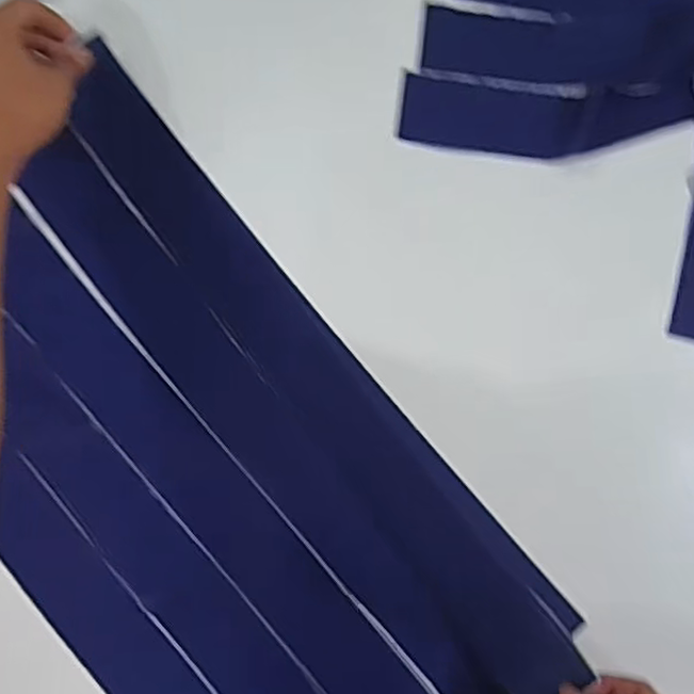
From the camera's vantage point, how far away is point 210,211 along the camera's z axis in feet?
1.716

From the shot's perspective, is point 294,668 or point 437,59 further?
point 437,59

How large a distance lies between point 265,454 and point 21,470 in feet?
0.588

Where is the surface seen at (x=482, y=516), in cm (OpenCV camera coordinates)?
(10.3, 13.0, 50.9)

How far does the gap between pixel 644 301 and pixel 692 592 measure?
23.8cm

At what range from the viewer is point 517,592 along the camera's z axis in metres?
0.490

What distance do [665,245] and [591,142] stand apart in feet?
0.341

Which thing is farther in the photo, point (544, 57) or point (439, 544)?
point (544, 57)

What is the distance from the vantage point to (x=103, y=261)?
51.2cm

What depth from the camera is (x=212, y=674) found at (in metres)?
0.478

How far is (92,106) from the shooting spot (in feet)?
1.691

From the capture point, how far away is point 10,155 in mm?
419

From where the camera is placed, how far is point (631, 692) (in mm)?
457

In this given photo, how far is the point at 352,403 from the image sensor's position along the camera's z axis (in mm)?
519

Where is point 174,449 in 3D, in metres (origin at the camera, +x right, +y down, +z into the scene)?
(-0.131, 0.078, 0.500)

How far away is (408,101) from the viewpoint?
1.808ft

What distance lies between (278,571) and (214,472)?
8.8cm

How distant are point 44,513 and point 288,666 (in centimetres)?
21.2

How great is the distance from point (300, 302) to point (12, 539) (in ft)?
0.903

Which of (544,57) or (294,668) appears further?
(544,57)

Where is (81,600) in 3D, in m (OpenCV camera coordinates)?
(-0.195, 0.186, 0.475)
